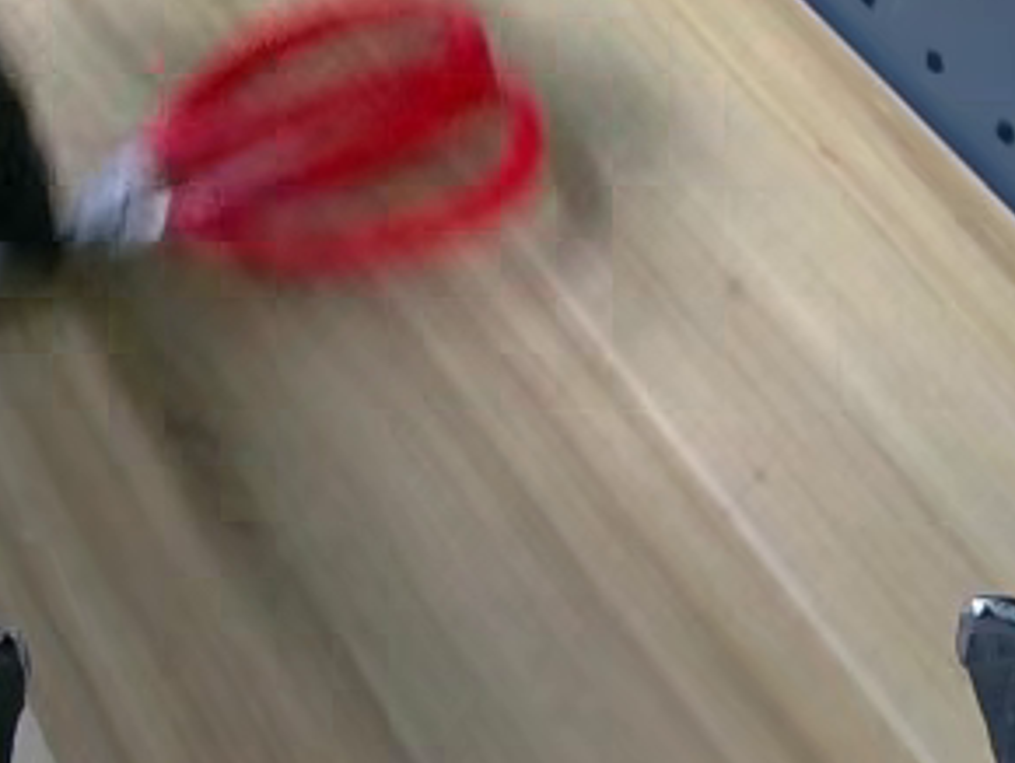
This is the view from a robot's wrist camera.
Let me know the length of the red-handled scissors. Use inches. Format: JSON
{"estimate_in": 4.3}
